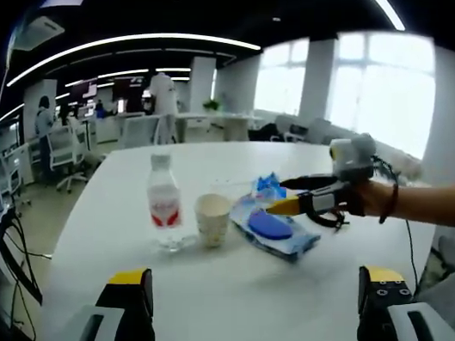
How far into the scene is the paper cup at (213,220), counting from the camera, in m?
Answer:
roughly 0.291 metres
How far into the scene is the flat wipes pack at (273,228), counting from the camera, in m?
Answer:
roughly 0.382 metres
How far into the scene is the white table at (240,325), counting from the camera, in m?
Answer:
roughly 0.200 metres
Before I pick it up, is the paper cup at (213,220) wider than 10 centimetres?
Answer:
no
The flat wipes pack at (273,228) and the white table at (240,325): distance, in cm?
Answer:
roughly 21.9 centimetres
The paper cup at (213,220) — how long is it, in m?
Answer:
roughly 0.100 metres
